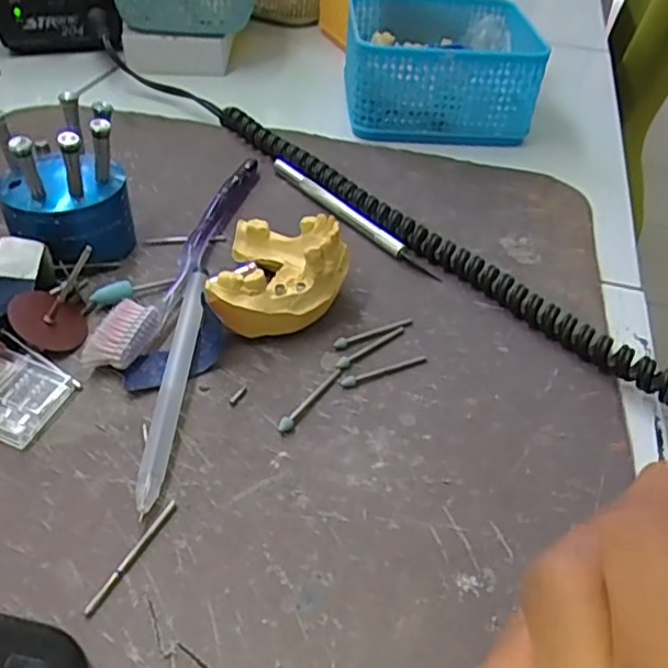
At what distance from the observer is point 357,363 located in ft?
0.94

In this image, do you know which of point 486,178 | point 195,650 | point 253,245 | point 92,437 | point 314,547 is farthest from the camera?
point 486,178

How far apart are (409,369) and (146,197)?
19.5 cm

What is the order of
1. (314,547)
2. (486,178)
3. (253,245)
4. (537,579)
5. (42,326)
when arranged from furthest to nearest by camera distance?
(486,178) > (253,245) > (42,326) > (314,547) > (537,579)

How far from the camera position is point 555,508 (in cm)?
23.7

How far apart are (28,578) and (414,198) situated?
0.953ft

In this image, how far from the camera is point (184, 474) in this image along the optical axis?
0.24 meters

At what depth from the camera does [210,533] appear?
22.2 centimetres

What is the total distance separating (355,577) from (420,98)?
0.33 m

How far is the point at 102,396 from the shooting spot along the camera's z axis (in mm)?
265

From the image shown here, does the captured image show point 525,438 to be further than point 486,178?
No

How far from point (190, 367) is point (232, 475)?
55 mm

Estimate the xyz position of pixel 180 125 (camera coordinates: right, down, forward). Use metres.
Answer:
(-0.106, -0.144, 0.457)

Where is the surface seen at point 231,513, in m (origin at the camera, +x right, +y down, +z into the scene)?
(-0.035, 0.062, 0.229)

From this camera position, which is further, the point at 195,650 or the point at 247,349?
the point at 247,349

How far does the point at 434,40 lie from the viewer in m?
0.54

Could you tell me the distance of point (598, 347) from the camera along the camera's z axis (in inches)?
11.45

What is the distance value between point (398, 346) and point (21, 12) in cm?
43.4

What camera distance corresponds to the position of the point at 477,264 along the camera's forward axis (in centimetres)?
33.0

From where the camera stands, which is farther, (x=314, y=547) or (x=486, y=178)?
(x=486, y=178)

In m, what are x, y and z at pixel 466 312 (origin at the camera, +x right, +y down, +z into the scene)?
(0.064, -0.010, 0.320)

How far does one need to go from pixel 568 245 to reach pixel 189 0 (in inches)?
13.06

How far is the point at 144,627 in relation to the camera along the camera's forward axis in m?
0.20
